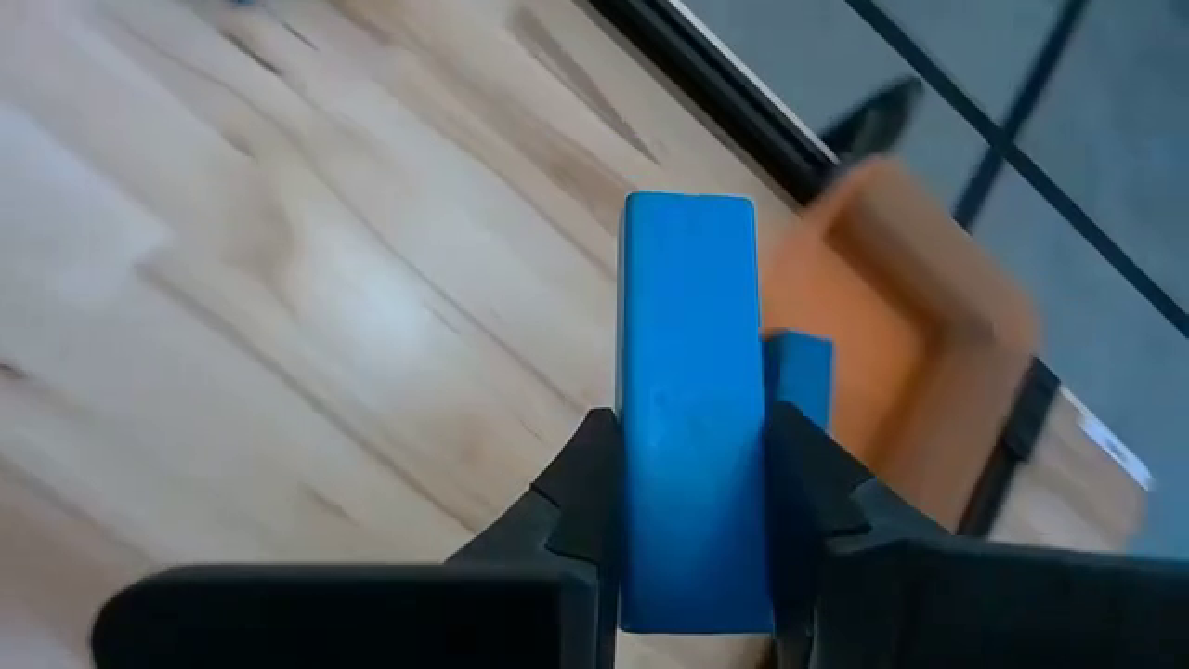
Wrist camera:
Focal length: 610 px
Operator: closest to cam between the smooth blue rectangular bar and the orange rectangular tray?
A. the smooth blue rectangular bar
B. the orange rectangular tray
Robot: A.
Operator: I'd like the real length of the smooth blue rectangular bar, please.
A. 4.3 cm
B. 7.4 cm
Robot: B.
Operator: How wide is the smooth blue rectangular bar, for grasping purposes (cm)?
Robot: 2.4 cm
